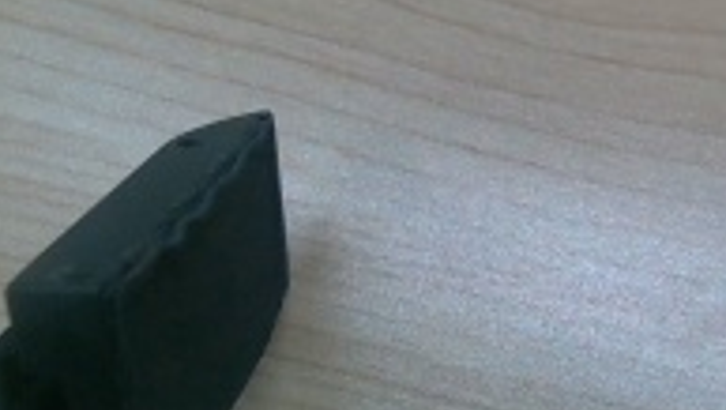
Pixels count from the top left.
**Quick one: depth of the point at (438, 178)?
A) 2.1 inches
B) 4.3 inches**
B

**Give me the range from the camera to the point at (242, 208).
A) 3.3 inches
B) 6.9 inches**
A

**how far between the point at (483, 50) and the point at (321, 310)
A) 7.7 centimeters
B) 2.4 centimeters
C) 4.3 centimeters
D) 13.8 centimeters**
C

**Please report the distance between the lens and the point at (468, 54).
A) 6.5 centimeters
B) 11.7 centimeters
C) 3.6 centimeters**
B

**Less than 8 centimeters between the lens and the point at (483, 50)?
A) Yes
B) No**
B

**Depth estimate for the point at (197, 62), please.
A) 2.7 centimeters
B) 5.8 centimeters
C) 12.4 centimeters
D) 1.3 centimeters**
C

